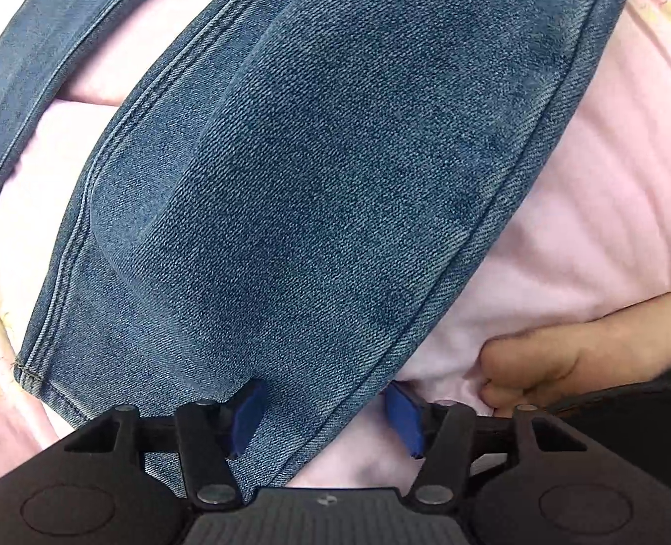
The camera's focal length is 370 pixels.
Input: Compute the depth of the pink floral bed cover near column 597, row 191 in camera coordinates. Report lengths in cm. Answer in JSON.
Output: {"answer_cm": 10.5}
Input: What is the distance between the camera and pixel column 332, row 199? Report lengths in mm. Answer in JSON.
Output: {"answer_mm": 123}
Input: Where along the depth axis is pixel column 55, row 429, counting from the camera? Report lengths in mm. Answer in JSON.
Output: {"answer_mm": 181}
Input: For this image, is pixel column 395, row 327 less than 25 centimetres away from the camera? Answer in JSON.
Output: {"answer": true}
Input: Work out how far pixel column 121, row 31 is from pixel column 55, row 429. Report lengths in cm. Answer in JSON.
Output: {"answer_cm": 25.8}
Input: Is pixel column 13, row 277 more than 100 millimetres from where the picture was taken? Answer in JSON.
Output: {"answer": true}
